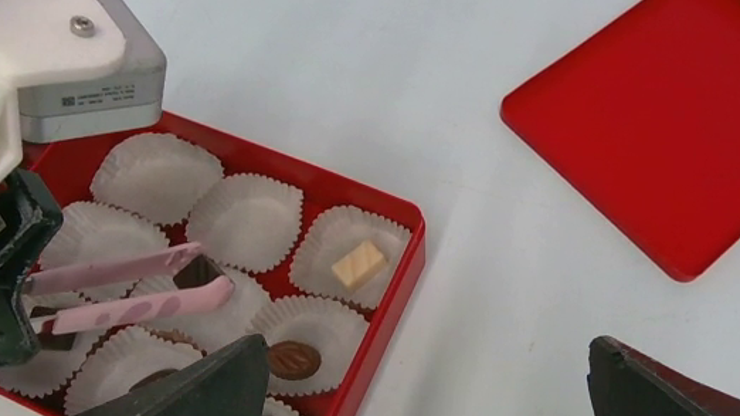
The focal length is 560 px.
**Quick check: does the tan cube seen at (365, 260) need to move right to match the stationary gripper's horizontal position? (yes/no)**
yes

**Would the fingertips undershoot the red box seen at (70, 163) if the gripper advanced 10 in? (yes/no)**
no

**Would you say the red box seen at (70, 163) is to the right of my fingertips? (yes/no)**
no

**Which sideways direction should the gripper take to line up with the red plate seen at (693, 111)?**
right

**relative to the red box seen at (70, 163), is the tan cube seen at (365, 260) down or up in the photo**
down

